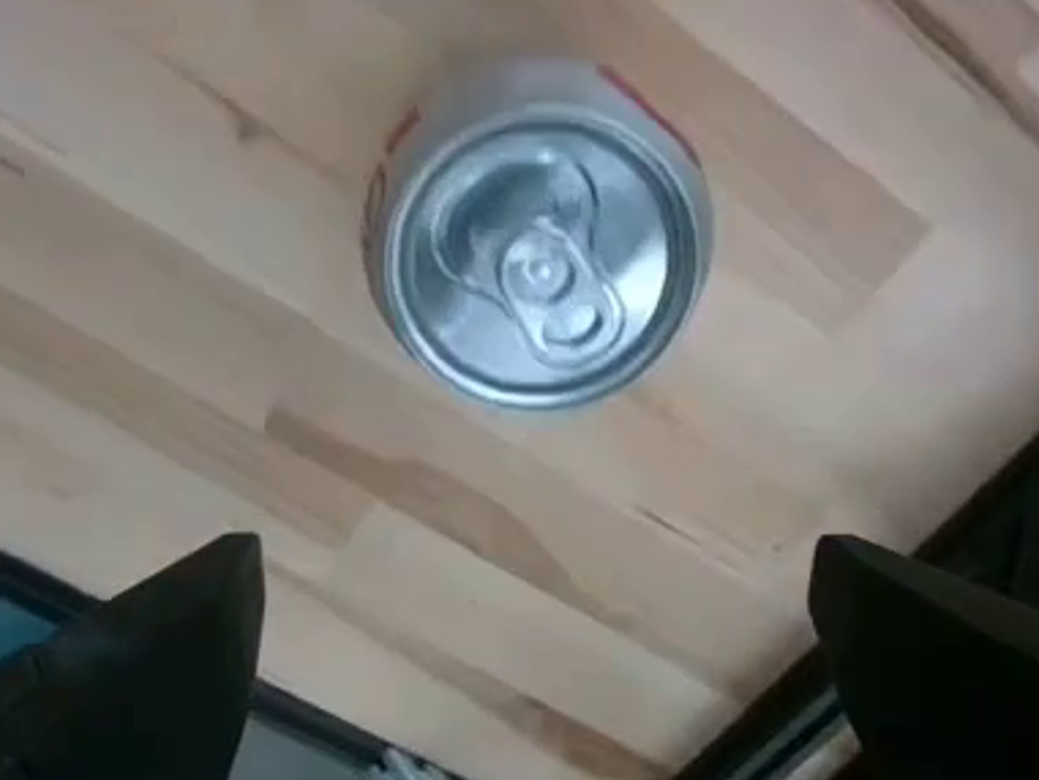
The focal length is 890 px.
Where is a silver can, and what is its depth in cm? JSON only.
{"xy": [538, 233], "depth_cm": 14.9}
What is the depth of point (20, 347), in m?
0.29
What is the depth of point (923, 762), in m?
0.09
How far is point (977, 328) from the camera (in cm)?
28.1
